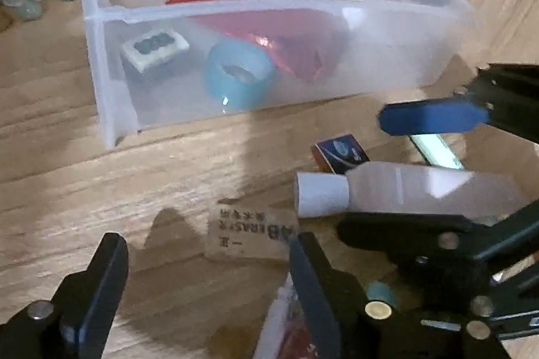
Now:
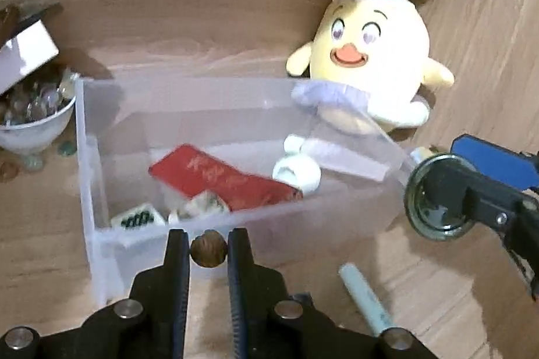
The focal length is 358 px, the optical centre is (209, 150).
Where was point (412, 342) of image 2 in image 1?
on the gripper
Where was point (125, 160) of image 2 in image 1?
out of view
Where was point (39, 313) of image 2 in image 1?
[30, 166]
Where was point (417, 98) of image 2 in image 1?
out of view
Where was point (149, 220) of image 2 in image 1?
[169, 41]
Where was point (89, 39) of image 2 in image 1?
out of view
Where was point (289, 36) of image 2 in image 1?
out of view
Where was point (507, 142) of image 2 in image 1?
out of view
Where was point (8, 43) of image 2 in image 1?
out of view
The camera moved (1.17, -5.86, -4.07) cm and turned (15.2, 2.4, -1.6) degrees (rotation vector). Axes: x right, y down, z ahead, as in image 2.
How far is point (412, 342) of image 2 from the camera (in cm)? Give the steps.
In image 1: it moves with the camera, so can't triangulate
Estimated depth: about 6.0 cm
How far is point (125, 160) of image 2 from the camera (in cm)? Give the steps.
In image 1: out of view, so can't triangulate
Estimated depth: about 32.4 cm
